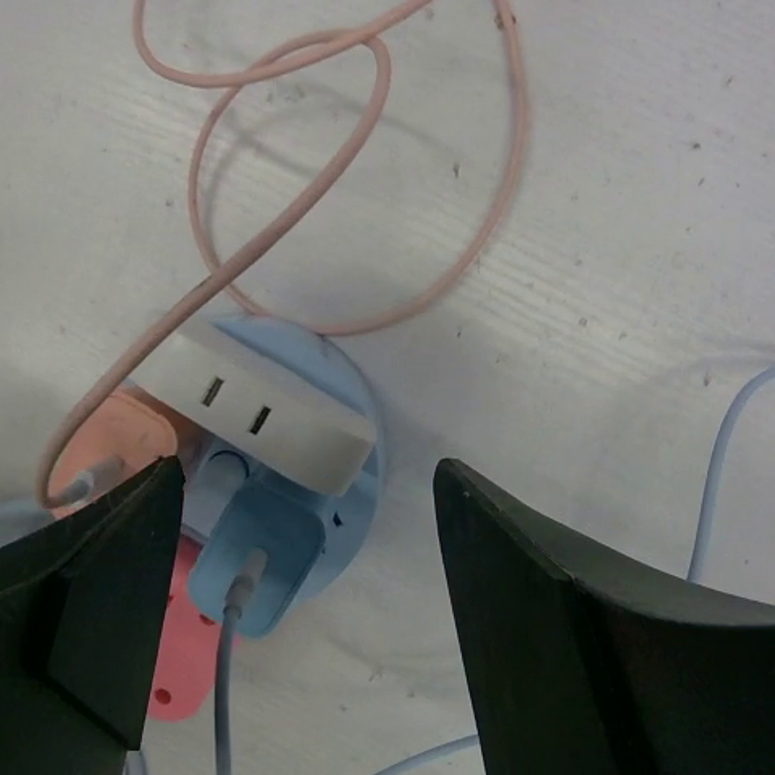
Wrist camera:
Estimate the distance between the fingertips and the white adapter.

2.6 centimetres

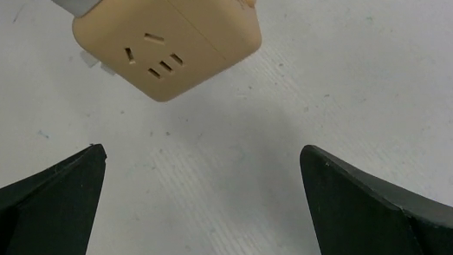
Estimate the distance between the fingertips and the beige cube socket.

5.8 centimetres

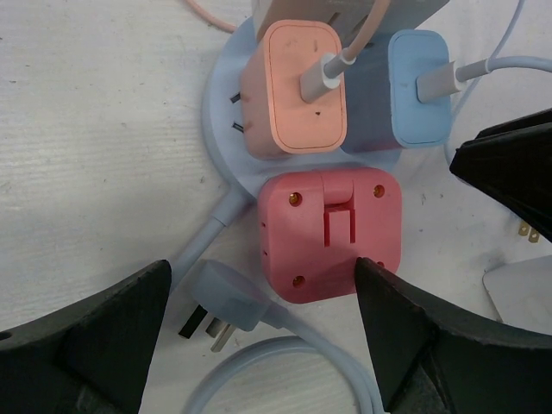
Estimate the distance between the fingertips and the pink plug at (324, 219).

3.4 centimetres

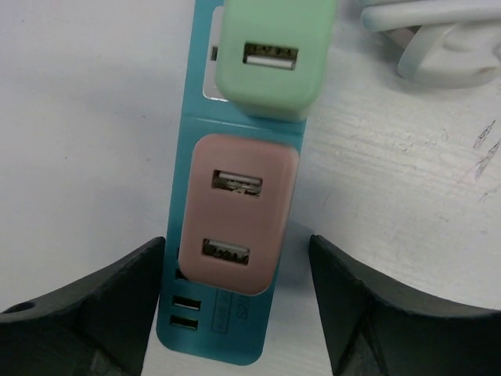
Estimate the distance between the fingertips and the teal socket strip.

3.9 centimetres

